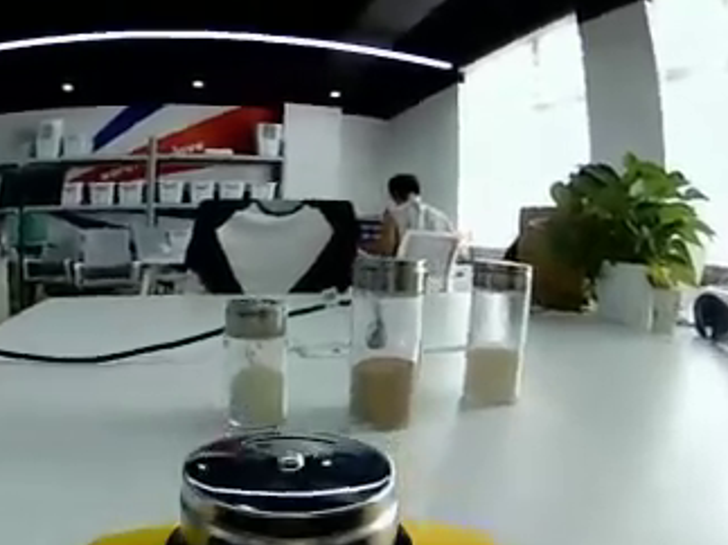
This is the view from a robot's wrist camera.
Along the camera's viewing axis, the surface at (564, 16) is 2833 mm out.
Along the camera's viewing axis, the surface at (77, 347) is 493 mm out.
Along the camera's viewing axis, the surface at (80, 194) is 4344 mm out.
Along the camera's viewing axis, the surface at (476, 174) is 4230 mm out.
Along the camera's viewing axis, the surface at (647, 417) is 367 mm out.
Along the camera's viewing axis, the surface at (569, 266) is 976 mm out.
